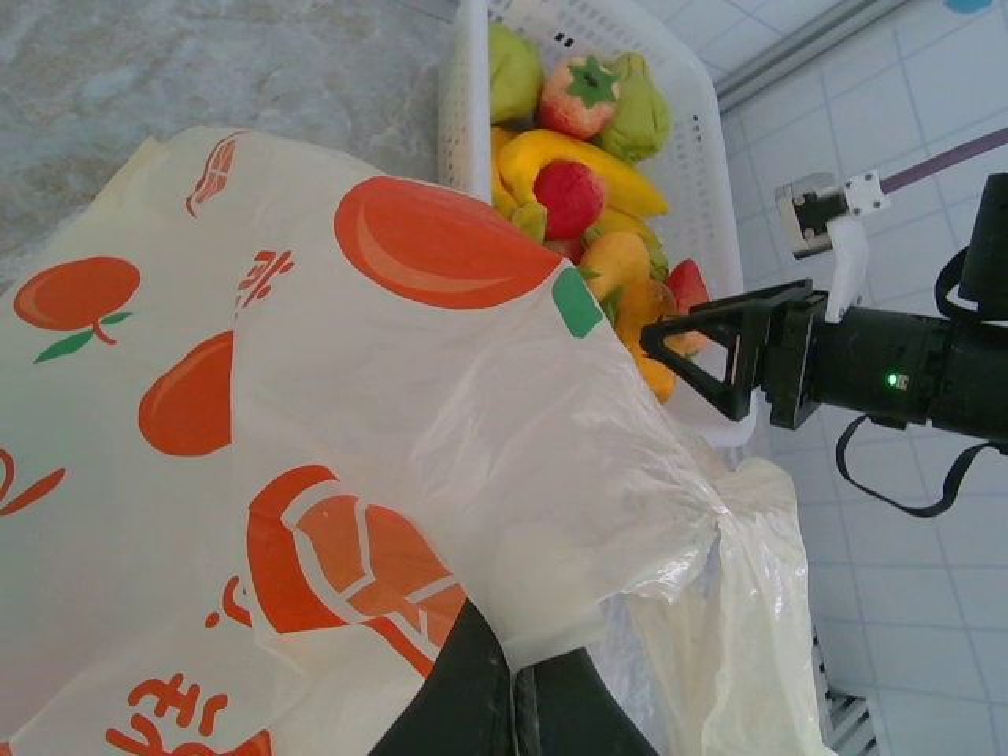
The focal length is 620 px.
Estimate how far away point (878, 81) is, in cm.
64.9
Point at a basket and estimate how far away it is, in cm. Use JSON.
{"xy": [687, 169], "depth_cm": 53.9}
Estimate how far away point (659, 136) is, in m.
0.474
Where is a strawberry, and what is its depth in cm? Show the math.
Position in the image: (578, 98)
Edges: (545, 83), (615, 107)
Size in pixels = √((615 - 545)² + (107 - 83)²) = 74 px
True size ≈ 5.2 cm
Distance from the camera = focal length × true size / size in pixels = 620 × 5.2 / 74 = 43.6 cm
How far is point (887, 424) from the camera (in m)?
0.329
